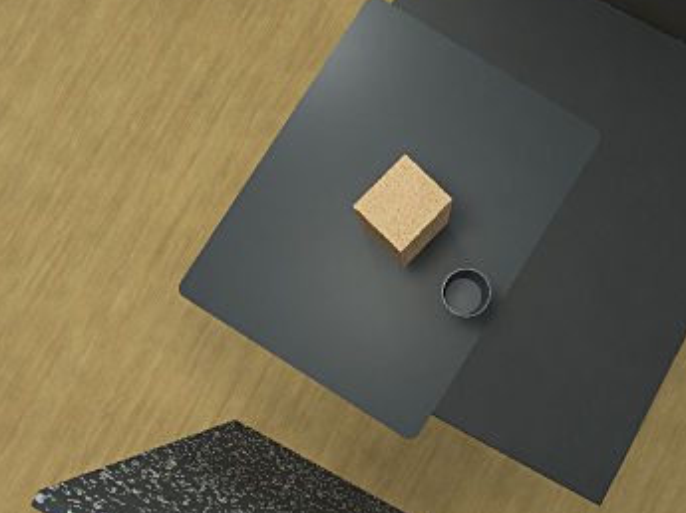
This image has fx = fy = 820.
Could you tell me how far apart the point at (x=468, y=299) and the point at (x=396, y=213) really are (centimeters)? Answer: 24.5
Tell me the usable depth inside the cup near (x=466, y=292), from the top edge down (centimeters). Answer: 8.3
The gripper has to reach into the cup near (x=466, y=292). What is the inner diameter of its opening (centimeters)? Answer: 6.6
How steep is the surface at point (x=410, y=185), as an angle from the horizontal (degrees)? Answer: 0
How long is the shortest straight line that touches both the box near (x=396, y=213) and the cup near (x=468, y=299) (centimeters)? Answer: 6.1
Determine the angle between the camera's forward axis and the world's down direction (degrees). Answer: 9
